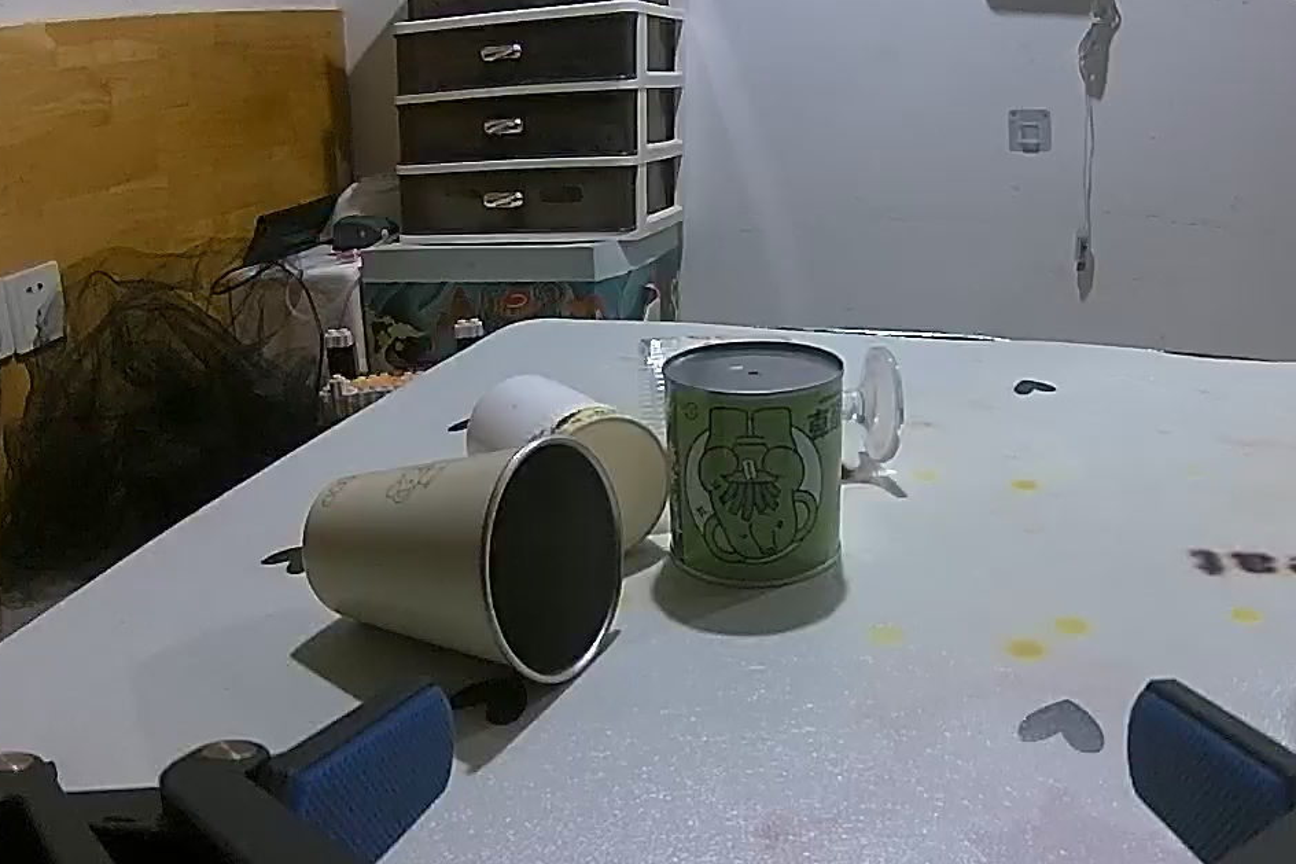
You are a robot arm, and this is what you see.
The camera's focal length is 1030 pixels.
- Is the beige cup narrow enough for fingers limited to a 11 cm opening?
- Yes
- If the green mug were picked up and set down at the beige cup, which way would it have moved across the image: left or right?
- Left
